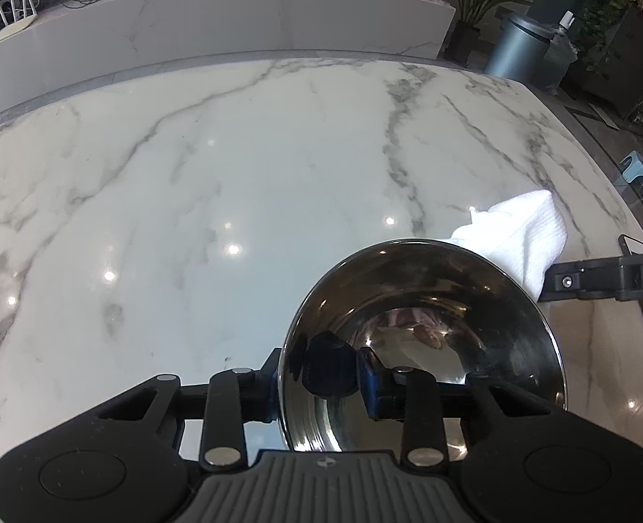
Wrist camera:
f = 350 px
- Depth difference? the long white counter at (225, 26) vs. the white cloth at (516, 239).
- About 87.2 centimeters.
- the grey bin at (522, 48) or the marble table at (178, 196) nearer to camera
- The marble table.
- Is the gap between the camera and the spot at pixel (419, 323) smaller than 9 centimeters? (yes/no)
- No.
- which of the spot at pixel (281, 177) and the shiny steel bowl at (434, 327) does the camera see from farther away
- The spot at pixel (281, 177).
- How far off is the spot at pixel (393, 51) from whoever took this picture?
- About 134.5 centimeters.
- I want to know how far the spot at pixel (292, 38) is from the camera.
- About 116.8 centimeters.
